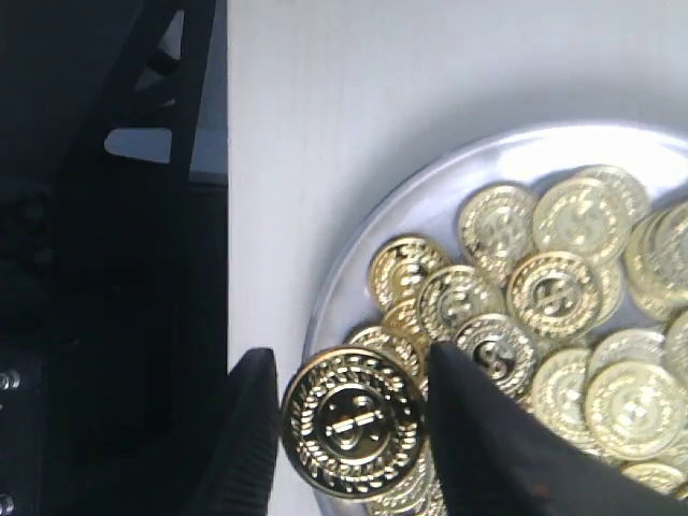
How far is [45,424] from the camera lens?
23.6 centimetres

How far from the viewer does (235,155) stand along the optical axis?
24.3cm

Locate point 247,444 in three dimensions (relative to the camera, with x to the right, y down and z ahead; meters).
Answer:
(-0.016, 0.035, 0.090)

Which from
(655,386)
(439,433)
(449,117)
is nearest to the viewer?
(439,433)

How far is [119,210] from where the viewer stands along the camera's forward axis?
1.310ft

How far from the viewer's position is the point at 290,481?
22.6 centimetres

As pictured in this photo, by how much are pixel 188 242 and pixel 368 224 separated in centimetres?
25.8

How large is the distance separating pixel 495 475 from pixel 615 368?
0.474ft

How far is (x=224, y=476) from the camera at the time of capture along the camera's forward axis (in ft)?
0.245

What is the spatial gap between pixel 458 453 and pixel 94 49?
0.288 m

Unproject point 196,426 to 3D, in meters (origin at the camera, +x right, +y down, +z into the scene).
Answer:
(-0.023, 0.030, 0.085)

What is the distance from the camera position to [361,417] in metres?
0.114

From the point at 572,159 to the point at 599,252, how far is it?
3.6 cm

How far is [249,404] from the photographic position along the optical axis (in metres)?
0.092

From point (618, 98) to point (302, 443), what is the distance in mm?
175

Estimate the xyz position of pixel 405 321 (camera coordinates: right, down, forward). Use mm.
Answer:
(26, 34, 213)

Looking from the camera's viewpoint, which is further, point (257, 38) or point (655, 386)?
point (257, 38)

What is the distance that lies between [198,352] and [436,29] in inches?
11.77

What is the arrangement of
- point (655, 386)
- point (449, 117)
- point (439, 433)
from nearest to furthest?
point (439, 433) < point (655, 386) < point (449, 117)

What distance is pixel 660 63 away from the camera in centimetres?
20.2

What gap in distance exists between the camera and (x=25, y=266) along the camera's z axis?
0.340 meters

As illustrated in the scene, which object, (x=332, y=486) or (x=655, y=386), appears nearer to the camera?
(x=332, y=486)

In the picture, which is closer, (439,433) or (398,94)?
(439,433)
